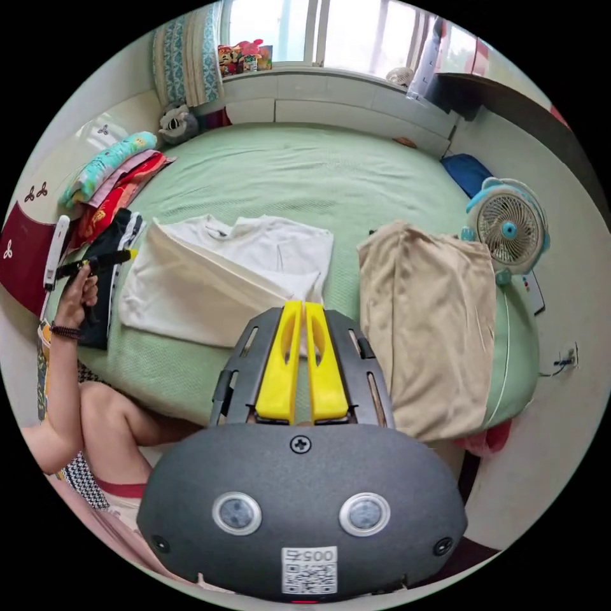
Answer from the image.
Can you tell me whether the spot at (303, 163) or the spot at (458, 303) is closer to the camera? the spot at (458, 303)
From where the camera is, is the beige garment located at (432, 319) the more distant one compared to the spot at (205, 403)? no
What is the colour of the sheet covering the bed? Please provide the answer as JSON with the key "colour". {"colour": "light green"}
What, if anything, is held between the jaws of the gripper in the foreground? The gripper in the foreground does not appear to be holding anything.
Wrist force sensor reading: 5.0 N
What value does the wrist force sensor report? 5.0 N
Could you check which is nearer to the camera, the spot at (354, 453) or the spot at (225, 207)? the spot at (354, 453)
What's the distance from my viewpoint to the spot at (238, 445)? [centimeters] around 4.3 centimetres
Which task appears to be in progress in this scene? Clothes appear to be in the process of being folded or sorted on a bed.
